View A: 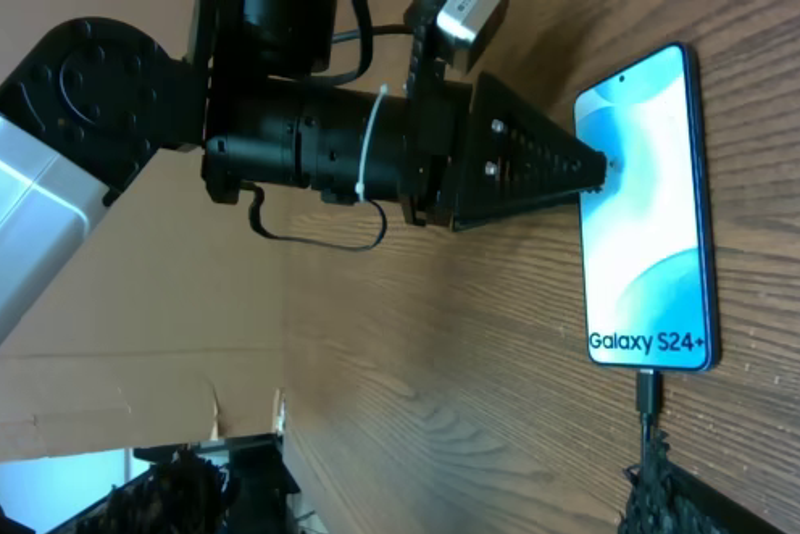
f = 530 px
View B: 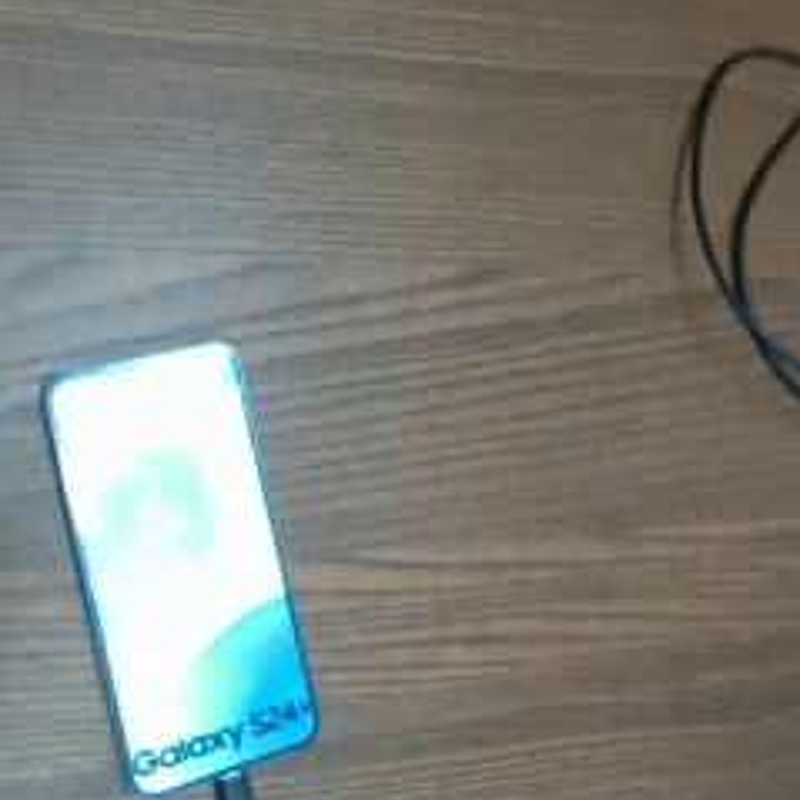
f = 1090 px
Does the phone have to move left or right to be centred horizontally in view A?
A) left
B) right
A) left
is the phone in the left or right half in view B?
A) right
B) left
B) left
